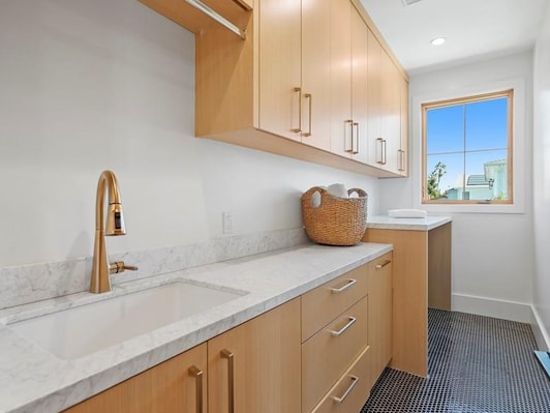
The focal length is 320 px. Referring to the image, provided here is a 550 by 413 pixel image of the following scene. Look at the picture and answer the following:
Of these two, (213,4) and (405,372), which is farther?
(405,372)

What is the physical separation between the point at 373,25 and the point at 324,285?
79.1 inches

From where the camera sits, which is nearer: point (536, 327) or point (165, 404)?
point (165, 404)

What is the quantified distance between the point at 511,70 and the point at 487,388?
8.94 feet

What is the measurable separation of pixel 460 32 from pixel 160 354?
3.02 metres

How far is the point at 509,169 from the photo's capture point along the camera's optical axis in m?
3.00

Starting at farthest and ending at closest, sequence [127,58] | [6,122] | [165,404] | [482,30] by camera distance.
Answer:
[482,30]
[127,58]
[6,122]
[165,404]

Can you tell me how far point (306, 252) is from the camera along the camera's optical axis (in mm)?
1808

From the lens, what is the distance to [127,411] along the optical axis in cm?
58

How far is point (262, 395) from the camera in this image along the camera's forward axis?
910 millimetres

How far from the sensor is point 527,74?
287 centimetres

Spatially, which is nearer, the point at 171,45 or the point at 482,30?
the point at 171,45

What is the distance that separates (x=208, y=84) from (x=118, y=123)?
0.42 m

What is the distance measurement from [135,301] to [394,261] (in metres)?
1.60

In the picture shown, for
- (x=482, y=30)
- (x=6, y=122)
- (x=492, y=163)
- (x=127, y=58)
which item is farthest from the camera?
(x=492, y=163)

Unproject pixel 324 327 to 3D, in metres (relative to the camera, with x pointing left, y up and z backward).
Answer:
(-0.19, -0.47, -1.24)

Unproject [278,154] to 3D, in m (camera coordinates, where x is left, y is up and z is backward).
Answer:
(-0.02, 0.31, -1.94)

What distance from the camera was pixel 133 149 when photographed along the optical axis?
1206mm

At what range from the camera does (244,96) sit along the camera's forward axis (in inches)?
49.6

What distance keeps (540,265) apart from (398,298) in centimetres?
128

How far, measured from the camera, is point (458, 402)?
5.72 ft

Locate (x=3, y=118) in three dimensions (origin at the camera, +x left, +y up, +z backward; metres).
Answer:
(0.74, 0.24, -0.90)

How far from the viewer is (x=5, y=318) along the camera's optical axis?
2.60ft
